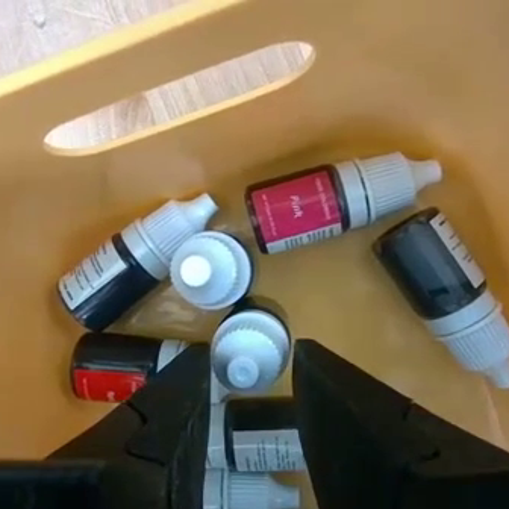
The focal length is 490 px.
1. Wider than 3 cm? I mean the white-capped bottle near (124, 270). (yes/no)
No
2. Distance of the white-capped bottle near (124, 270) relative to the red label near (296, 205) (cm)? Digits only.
4.7
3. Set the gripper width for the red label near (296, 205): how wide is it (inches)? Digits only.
0.6
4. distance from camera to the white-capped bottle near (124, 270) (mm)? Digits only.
130
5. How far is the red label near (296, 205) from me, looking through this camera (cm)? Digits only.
12.2
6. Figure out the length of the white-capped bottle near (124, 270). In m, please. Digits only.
0.048
